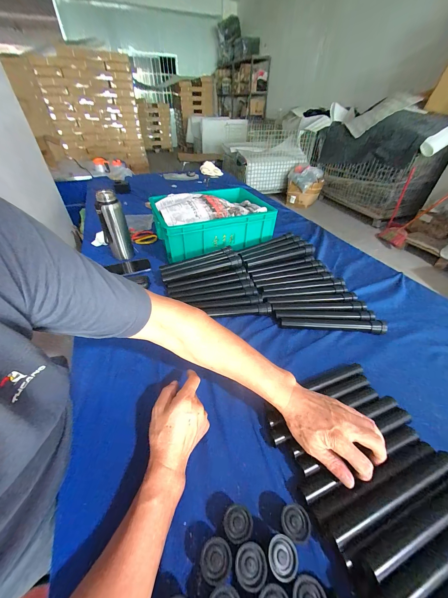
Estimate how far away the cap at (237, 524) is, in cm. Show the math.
Opposite edges: (237, 504), (237, 544)
True span ~ 5.2 cm
Apparent span = 544 - 504 = 40 px
Focal length ~ 220 px
Depth = focal length * true span / apparent span = 220 * 5.2 / 40 = 28.6 cm
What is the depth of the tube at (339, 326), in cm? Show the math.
Opposite edges: (280, 325), (387, 327)
True span ~ 26.7 cm
Apparent span = sqrt((387 - 280)**2 + (327 - 325)**2) = 107 px
Depth = focal length * true span / apparent span = 220 * 26.7 / 107 = 54.9 cm
